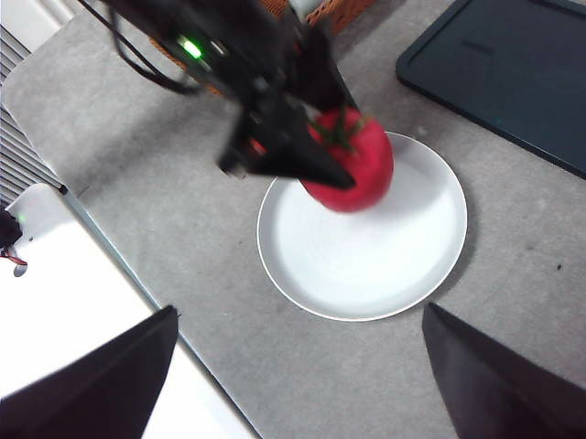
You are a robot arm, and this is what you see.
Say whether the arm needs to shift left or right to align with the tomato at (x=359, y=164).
right

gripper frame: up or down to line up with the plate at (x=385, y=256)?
down

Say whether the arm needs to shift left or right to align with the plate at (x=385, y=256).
right

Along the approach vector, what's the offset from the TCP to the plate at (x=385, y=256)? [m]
0.218

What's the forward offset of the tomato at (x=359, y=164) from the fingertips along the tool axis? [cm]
19.2

